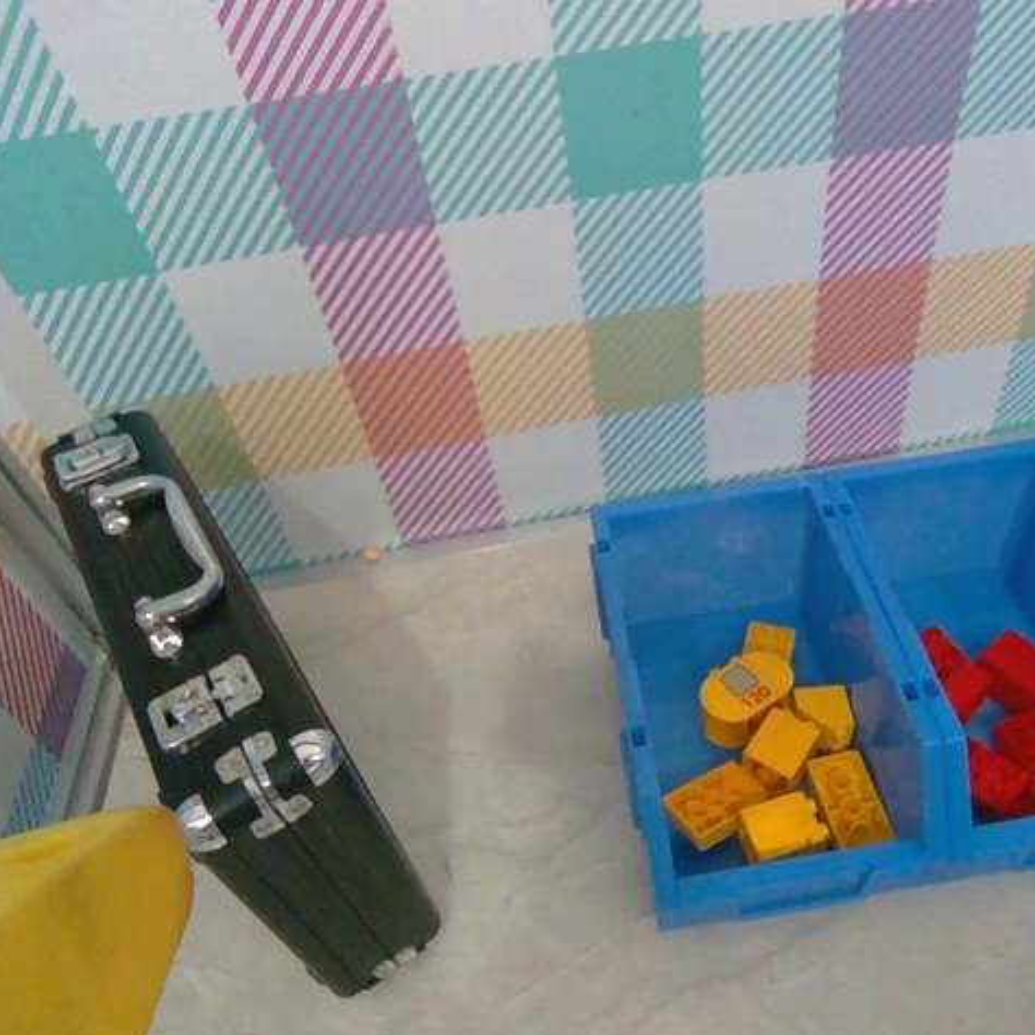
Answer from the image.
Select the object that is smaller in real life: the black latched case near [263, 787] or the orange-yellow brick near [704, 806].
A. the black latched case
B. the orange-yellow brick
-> B
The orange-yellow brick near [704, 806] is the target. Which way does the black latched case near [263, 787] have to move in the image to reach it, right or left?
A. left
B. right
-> B
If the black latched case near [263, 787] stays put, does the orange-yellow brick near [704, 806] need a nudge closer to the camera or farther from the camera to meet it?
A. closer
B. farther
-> A
